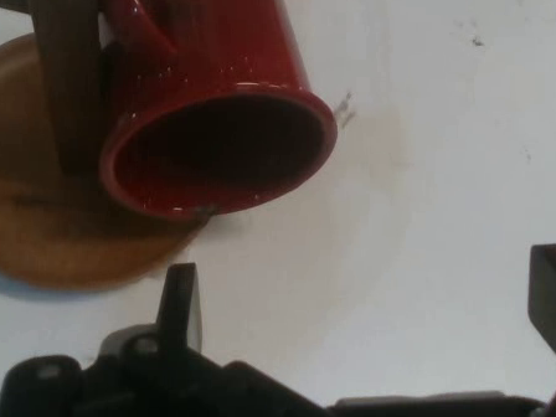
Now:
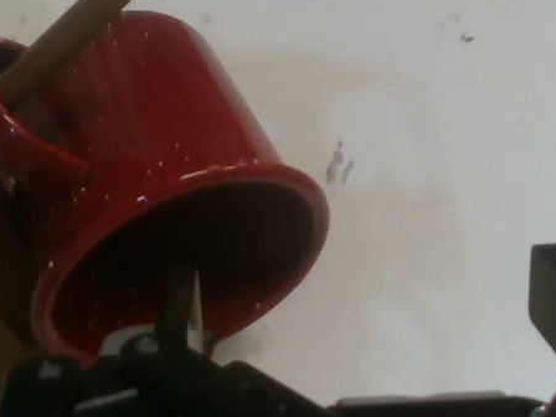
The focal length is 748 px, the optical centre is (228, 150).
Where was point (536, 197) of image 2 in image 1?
[487, 185]
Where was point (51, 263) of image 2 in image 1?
[133, 116]
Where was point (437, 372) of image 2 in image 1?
[368, 290]
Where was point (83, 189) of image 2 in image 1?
[169, 69]
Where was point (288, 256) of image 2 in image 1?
[290, 167]
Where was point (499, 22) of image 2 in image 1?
[507, 38]
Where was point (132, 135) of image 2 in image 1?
[213, 41]
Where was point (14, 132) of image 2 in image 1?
[136, 11]
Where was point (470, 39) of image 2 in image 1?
[480, 44]
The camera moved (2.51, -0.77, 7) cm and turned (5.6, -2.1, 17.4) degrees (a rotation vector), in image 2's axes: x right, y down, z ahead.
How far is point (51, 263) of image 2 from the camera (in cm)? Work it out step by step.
Match in image 1: (133, 116)
Lens distortion: small
Corrected for the turn = (133, 116) rotated by (-5.6, 2.1, -17.4) degrees = (165, 214)
Disparity in x = 165 - 51 = 114 px
Pixels from centre = 165 - 228 = -63 px
Depth = (focal length × move right - pixels from centre × move ahead) / disparity = (748 × 2.51 - (-63) × 7) / 114 = (1877.48 - (-441)) / 114 = 2318.48 / 114 = 20.3 cm
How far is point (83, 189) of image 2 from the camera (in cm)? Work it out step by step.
Match in image 1: (169, 69)
Lens distortion: small
Corrected for the turn = (169, 69) rotated by (-5.6, 2.1, -17.4) degrees = (186, 158)
Disparity in x = 186 - 83 = 103 px
Pixels from centre = 186 - 228 = -42 px
Depth = (focal length × move right - pixels from centre × move ahead) / disparity = (748 × 2.51 - (-42) × 7) / 103 = (1877.48 - (-294)) / 103 = 2171.48 / 103 = 21.1 cm
